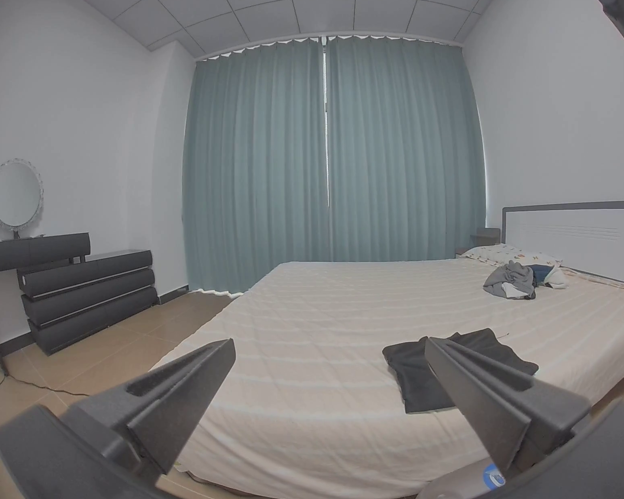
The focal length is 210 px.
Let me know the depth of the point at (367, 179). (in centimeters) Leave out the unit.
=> 188.1
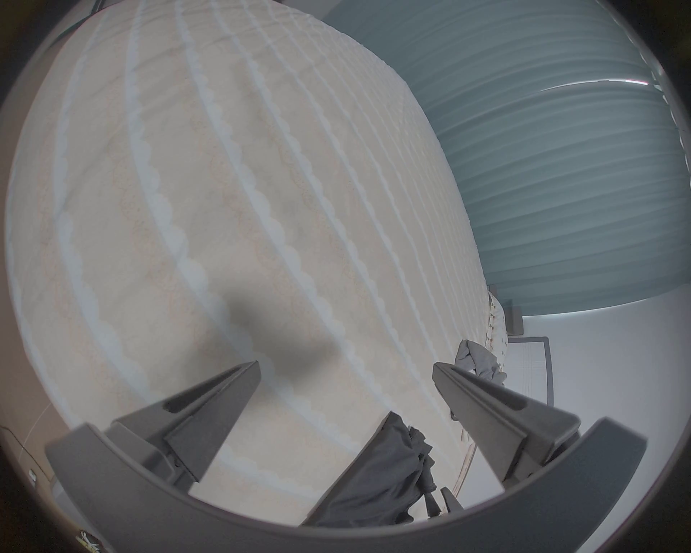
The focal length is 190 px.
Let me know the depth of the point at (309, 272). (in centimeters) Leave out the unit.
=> 17.9
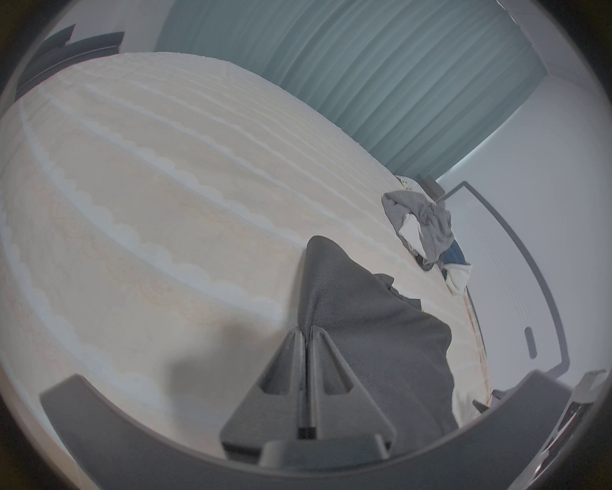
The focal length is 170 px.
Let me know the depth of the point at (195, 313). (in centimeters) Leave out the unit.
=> 8.7
